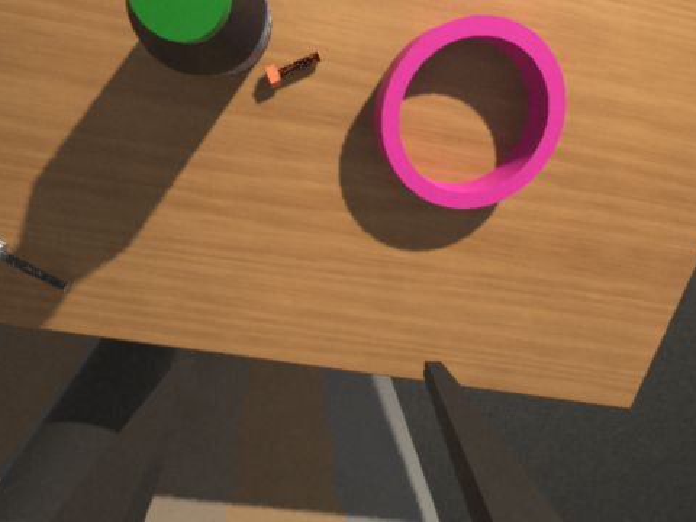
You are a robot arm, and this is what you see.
In this photo, of the bottle located at (197, 26) and the bolt located at (282, 73), the one closer to the camera is the bottle.
In this photo, of the spot at pixel (611, 32) and the spot at pixel (638, 355), the one closer to the camera is the spot at pixel (611, 32).
In this photo, of the spot at pixel (525, 235) and the spot at pixel (34, 70), the one closer to the camera is the spot at pixel (34, 70).
